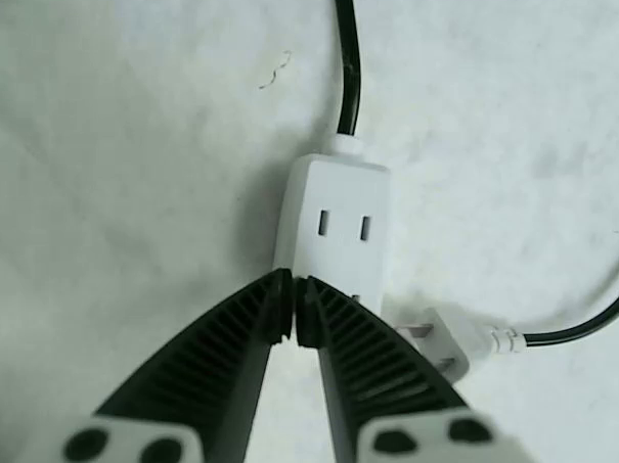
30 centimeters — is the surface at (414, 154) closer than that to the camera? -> Yep.
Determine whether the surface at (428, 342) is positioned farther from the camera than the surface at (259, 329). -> Yep.
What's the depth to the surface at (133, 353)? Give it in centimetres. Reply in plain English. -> 15.5 centimeters, roughly.
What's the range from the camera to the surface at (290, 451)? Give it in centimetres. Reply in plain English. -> 17.7 centimeters or so.
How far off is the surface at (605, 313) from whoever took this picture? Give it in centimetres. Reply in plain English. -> Approximately 20.6 centimeters.
